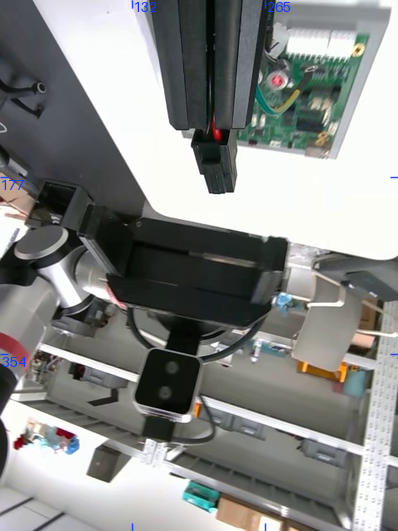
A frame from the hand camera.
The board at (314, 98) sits 308mm from the camera.
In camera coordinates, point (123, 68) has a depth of 535mm.
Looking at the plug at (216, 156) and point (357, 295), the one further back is point (357, 295).
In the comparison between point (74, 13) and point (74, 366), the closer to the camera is point (74, 13).
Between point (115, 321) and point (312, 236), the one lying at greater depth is point (115, 321).
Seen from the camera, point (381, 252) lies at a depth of 893mm.
